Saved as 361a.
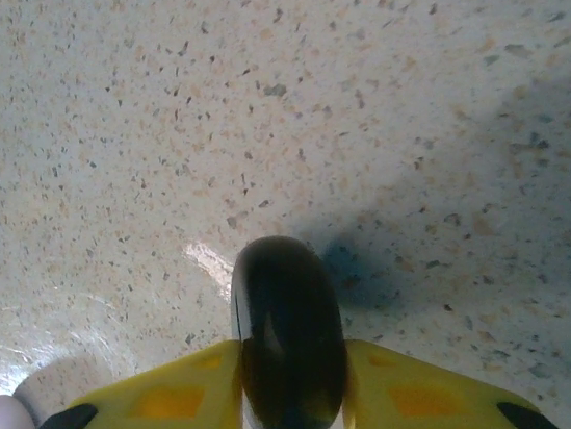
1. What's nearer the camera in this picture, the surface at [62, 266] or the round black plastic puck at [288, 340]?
the round black plastic puck at [288, 340]
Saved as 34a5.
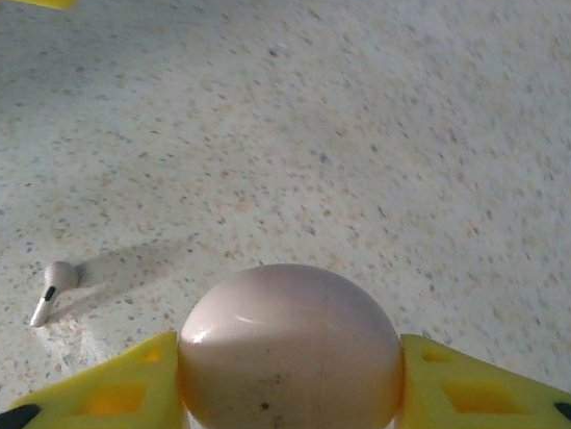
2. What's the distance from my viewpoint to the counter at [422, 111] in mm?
212 millimetres
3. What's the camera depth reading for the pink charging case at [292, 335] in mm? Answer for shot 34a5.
75 millimetres
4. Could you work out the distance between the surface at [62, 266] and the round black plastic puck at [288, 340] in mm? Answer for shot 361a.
152 millimetres
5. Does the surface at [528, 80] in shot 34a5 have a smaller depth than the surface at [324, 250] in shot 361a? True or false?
false
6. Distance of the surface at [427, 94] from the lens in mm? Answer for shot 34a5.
215 millimetres
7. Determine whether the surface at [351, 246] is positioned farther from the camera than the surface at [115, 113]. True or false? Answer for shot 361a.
false
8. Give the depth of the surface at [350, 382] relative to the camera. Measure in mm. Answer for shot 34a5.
75 millimetres
